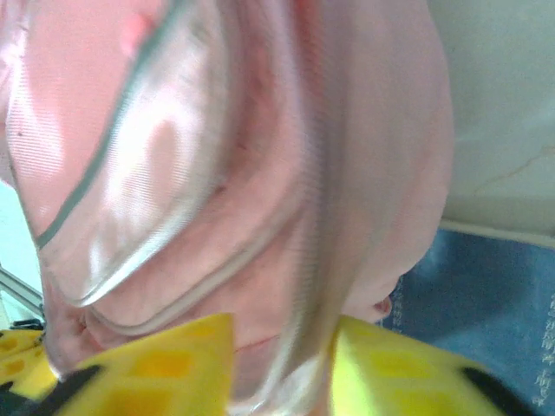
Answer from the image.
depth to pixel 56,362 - 23.4 cm
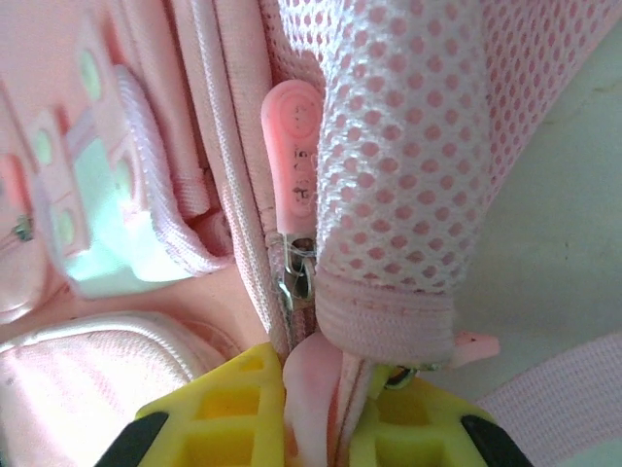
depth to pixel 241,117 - 7.9 cm
